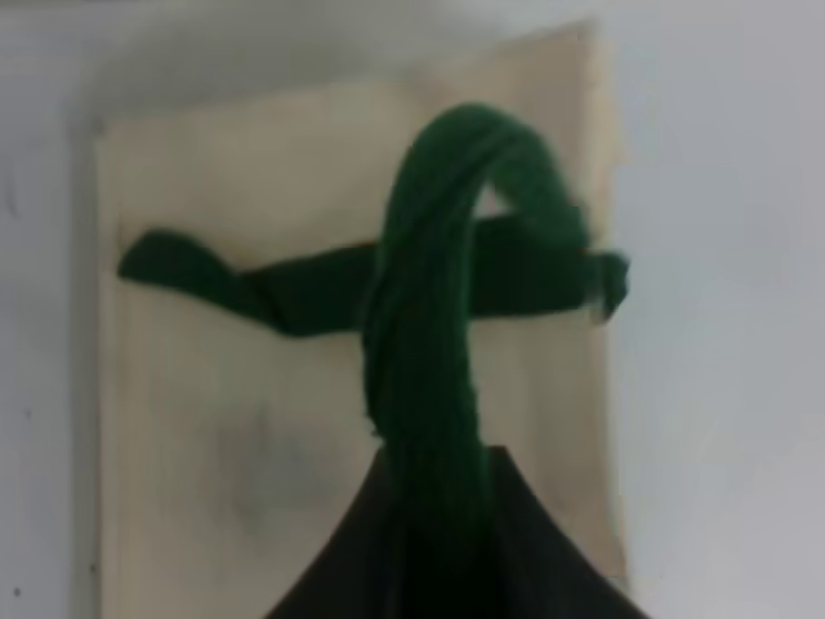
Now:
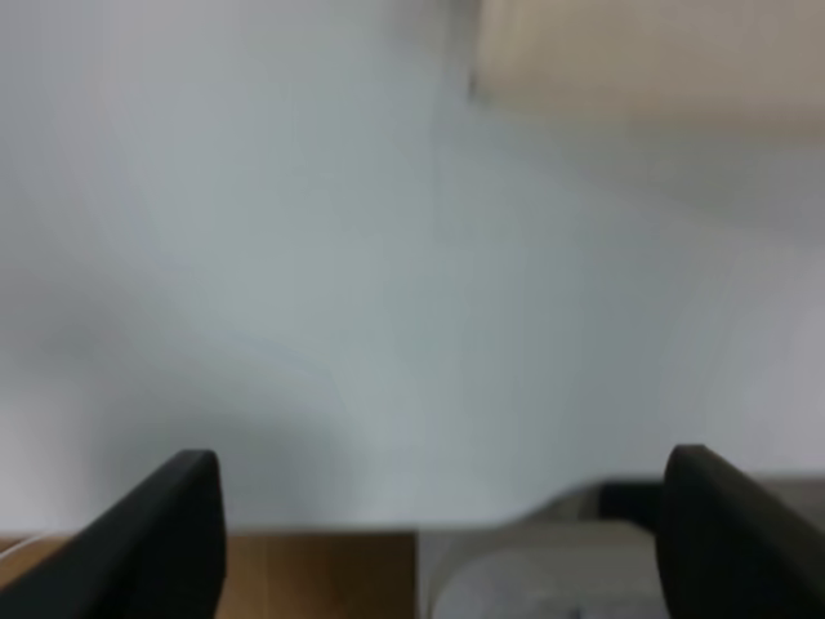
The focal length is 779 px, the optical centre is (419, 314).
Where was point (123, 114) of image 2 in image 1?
out of view
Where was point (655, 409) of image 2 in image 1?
out of view
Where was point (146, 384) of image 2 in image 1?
out of view
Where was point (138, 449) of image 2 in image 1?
out of view
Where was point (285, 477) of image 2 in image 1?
out of view
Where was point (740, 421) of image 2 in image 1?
out of view
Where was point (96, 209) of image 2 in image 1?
out of view
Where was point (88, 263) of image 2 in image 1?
out of view
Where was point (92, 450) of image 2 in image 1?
out of view
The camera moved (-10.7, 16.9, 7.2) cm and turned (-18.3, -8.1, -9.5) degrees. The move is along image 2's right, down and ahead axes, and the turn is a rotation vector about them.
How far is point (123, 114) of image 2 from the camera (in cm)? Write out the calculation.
In image 1: out of view, so can't triangulate
Depth ~ 36.9 cm
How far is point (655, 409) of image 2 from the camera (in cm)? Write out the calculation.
In image 1: out of view, so can't triangulate
Depth ~ 41.2 cm
